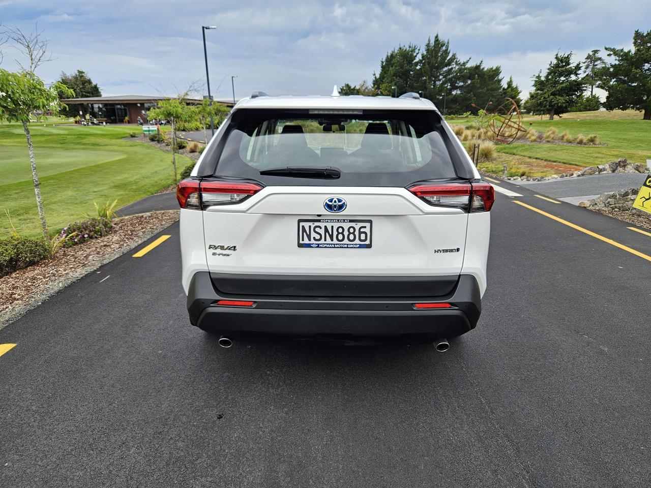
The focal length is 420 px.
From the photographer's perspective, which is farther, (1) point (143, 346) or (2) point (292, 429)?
(1) point (143, 346)

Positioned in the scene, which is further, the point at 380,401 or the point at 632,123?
the point at 632,123

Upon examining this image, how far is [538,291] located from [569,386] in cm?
191

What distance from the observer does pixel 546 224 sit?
7.86 meters

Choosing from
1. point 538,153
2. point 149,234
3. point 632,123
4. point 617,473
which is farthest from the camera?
point 632,123

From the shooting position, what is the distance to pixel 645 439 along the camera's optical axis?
2361 millimetres

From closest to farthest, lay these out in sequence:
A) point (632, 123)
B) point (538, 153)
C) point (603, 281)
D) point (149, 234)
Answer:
point (603, 281), point (149, 234), point (538, 153), point (632, 123)

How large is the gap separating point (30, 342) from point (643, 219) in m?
9.77

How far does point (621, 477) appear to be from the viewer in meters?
2.09

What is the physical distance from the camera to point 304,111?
2.52m

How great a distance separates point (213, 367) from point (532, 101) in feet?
207

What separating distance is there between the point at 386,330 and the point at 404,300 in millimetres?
197

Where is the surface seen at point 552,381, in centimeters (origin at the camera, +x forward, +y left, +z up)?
(294, -159, -97)

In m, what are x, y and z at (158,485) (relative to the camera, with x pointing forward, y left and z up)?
(2.04, 0.82, -1.18)

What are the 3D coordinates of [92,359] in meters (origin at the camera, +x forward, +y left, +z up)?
(3.20, 1.78, -0.88)

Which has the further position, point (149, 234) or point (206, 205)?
point (149, 234)

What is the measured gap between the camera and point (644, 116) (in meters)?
47.9

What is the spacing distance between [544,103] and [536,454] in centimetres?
5914

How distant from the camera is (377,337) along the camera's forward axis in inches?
95.7

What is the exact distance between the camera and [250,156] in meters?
2.51

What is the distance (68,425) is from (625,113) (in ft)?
225

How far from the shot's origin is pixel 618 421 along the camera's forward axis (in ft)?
8.23

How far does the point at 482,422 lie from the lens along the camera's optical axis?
2.51 m
